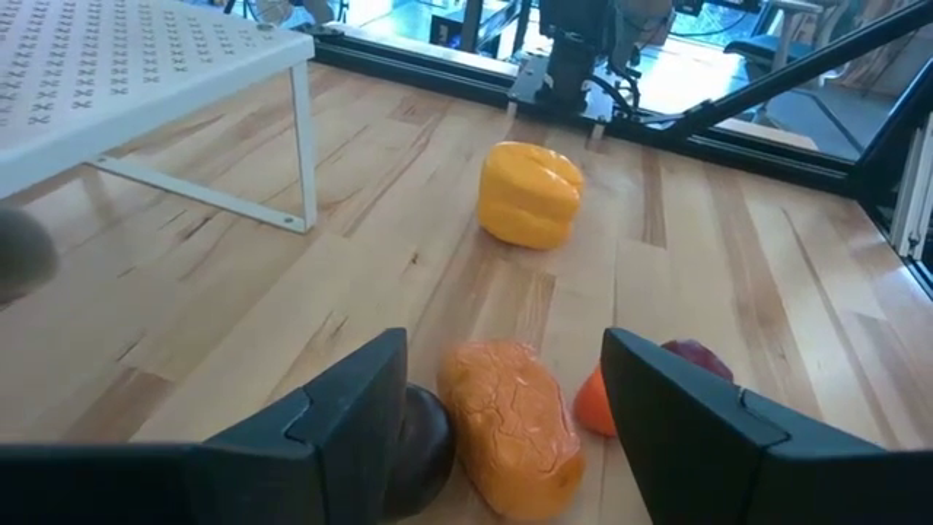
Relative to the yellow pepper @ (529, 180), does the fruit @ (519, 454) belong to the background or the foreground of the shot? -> the foreground
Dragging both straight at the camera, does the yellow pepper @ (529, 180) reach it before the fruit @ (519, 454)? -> no
